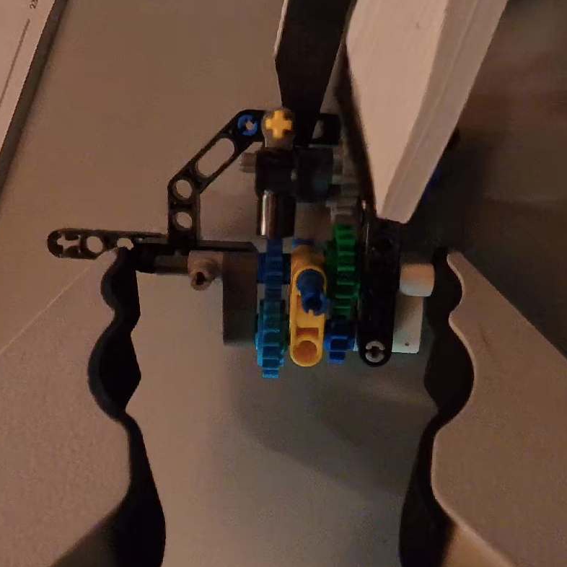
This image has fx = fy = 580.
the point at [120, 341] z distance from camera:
0.10m
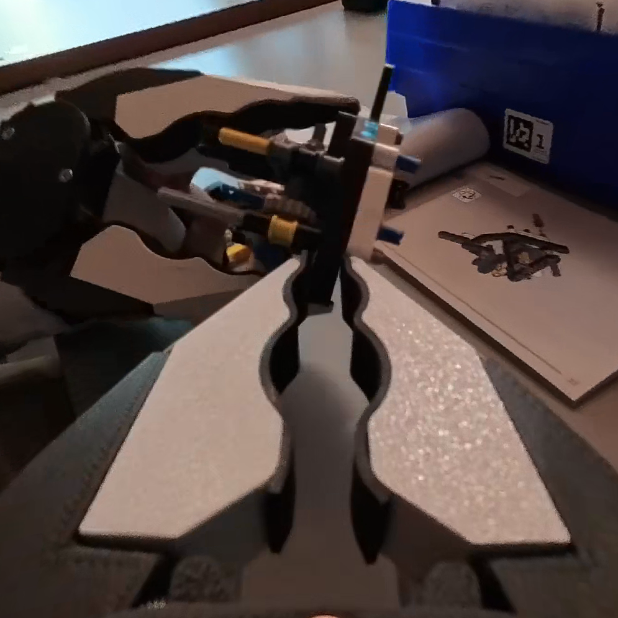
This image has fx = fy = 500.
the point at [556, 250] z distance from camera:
0.29m
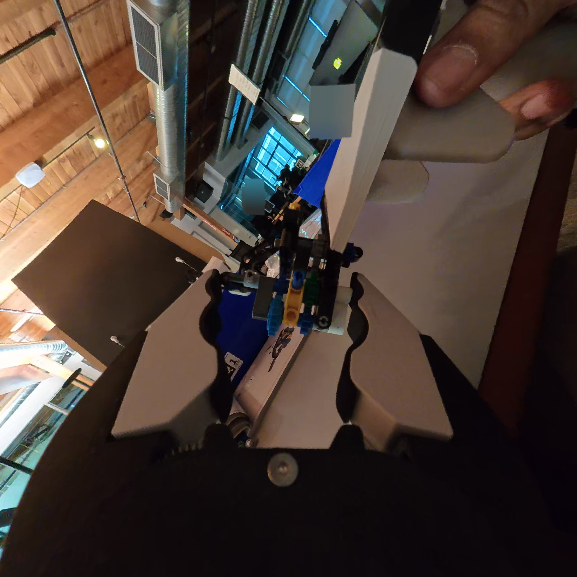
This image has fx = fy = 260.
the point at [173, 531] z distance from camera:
0.04m
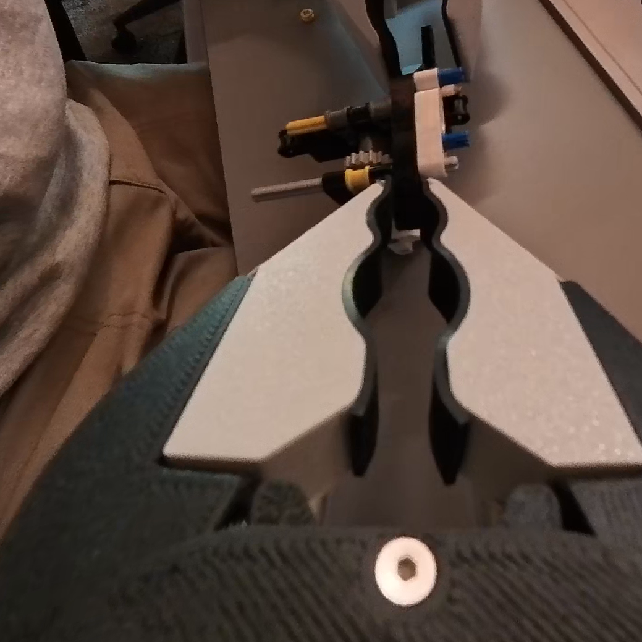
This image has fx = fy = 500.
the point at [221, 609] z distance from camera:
0.06m
